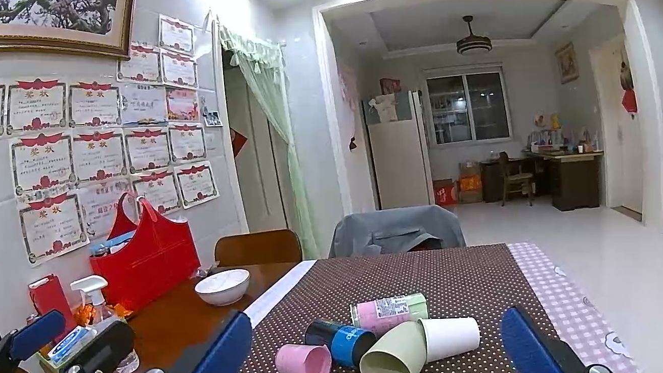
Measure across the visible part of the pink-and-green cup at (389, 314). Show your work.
Actual size ≈ 12.7 cm
Opposite edges: (353, 322), (426, 308)
Size in the image = sqrt((426 - 353)^2 + (322 - 308)^2) = 74 px
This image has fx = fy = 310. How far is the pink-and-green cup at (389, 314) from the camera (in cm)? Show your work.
Depth = focal length * actual size / size in the image = 310 * 12.7 / 74 = 53.2 cm
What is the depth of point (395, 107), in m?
3.970
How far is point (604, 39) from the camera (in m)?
2.496
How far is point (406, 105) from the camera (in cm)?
393.8
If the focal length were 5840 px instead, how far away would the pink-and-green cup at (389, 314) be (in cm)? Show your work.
Depth = focal length * actual size / size in the image = 5840 * 12.7 / 74 = 1002.3 cm
